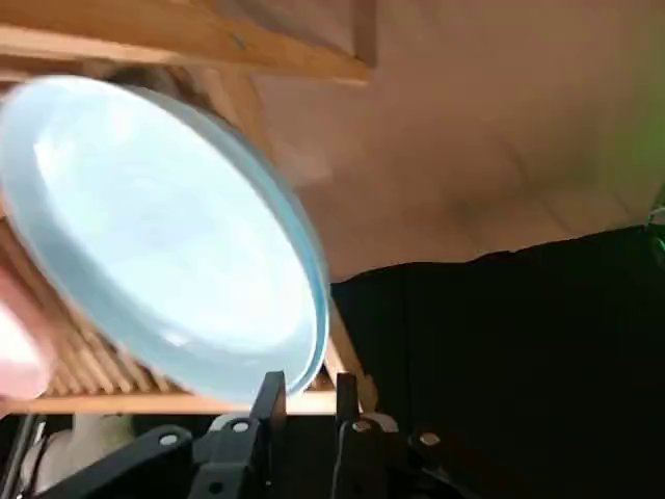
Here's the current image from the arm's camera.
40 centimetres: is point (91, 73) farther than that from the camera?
No
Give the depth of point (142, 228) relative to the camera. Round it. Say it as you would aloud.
Twenty-two centimetres
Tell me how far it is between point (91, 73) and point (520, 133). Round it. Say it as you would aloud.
Thirty-eight centimetres
